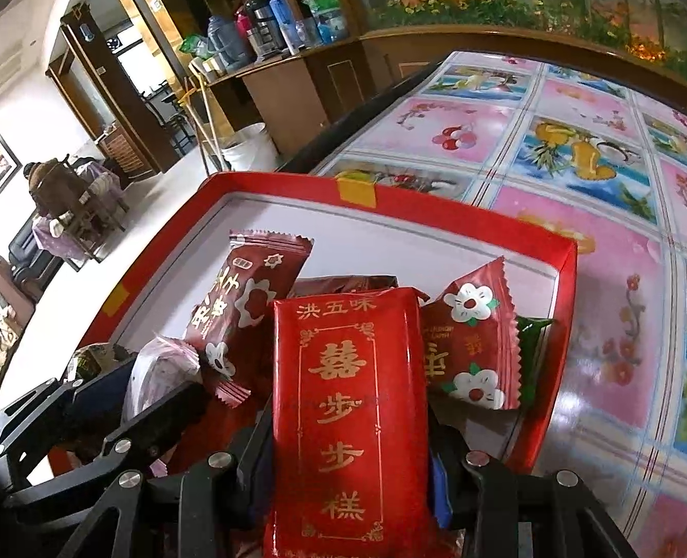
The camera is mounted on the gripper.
Of the two, pixel (558,297) and pixel (134,233), the farther is pixel (134,233).
Relative to the camera, pixel (130,195) sits at a depth of 3004mm.
The estimated distance from pixel (594,247) to pixel (134,233) is 2860mm.
Looking at pixel (486,185) and pixel (594,247), the one further back is pixel (486,185).
Pixel (322,434) lies at roughly 82mm from the camera.
The depth of pixel (99,347) is 137mm.
The 3D distance between pixel (558,297) and pixel (130,195) comes to 4005mm.
A straight line from pixel (486,185) to pixel (322,434) would be 191mm long.
